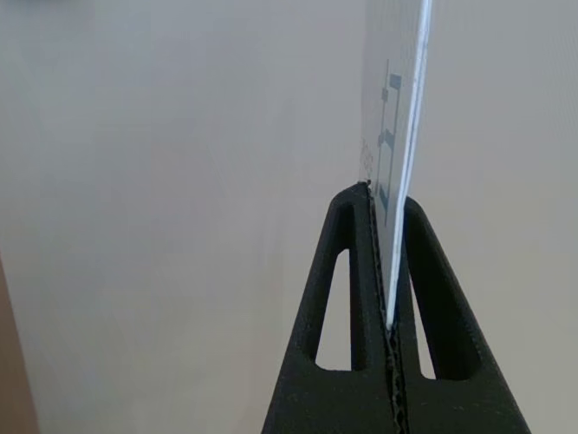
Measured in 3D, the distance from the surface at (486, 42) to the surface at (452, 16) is 1.7 centimetres.
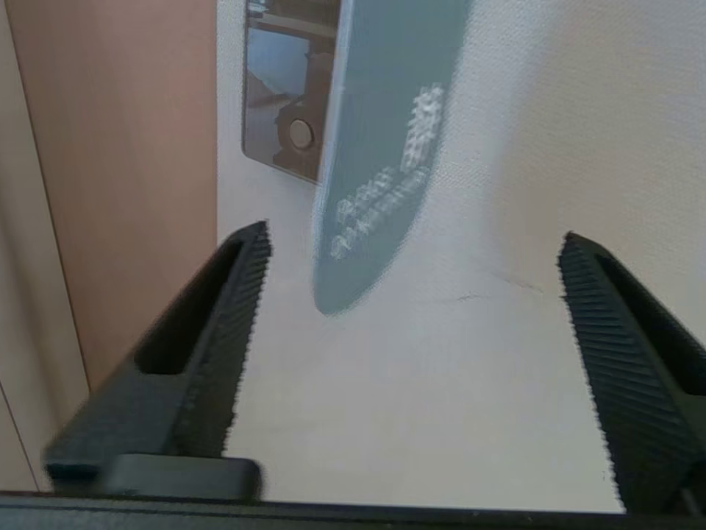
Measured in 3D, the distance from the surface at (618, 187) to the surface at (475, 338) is 8.9 centimetres.
